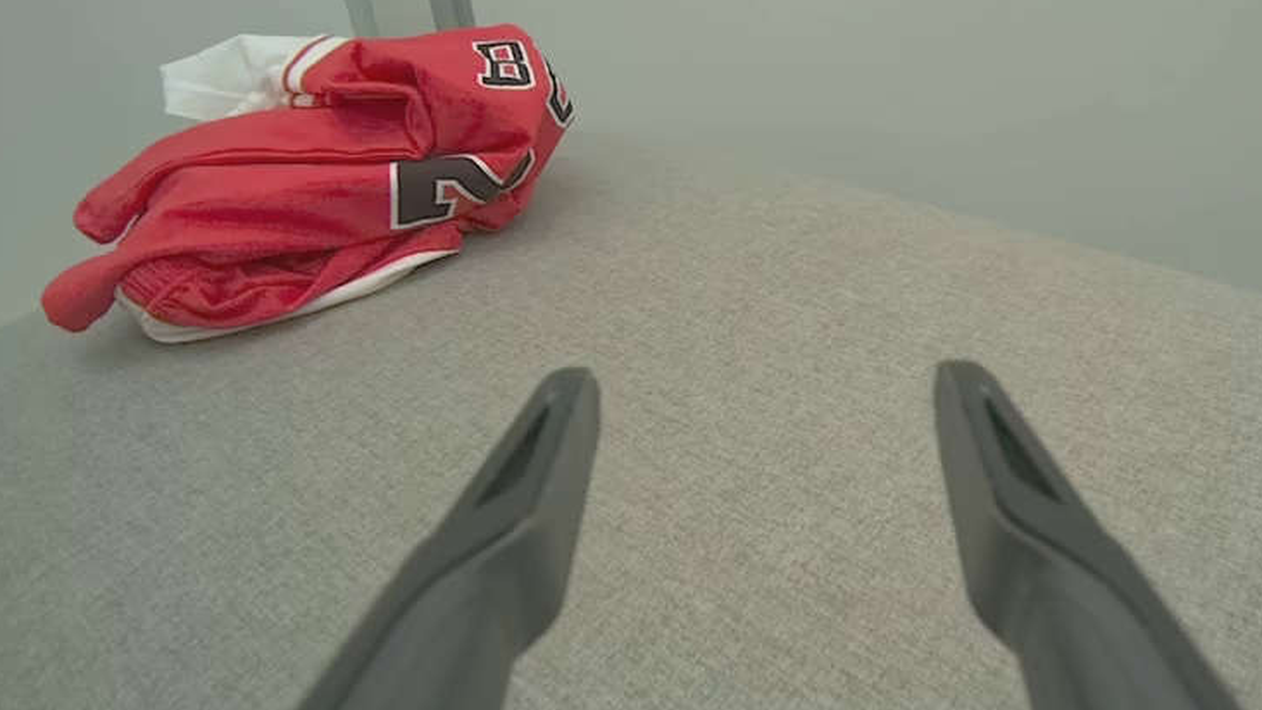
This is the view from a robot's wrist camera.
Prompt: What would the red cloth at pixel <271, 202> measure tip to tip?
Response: 22.5 cm

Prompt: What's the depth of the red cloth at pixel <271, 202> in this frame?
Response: 35.1 cm

